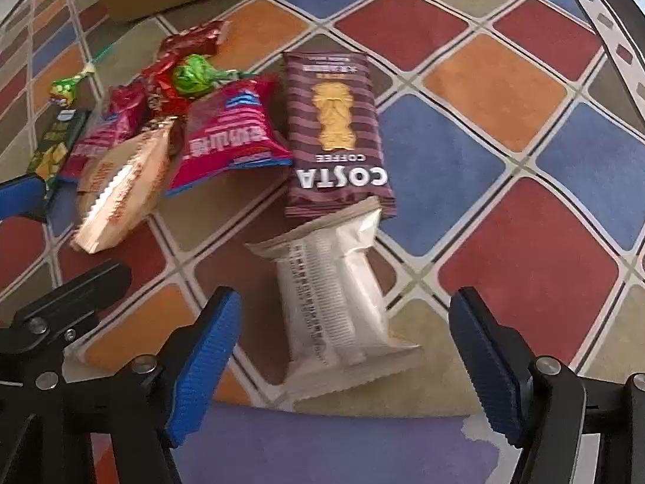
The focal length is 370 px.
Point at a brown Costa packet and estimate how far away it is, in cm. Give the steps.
Location: (331, 103)
Endpoints: (288, 135), (379, 134)
Span in pixels = sqrt((379 - 288)^2 + (135 - 134)^2) = 91 px
True span: about 4.1 cm
Distance = focal length * true span / span in pixels = 370 * 4.1 / 91 = 16.7 cm
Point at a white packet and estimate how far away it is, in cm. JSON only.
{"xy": [331, 296], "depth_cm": 11.2}
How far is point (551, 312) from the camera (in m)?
0.125
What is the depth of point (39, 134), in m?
0.220
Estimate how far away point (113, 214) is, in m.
0.122
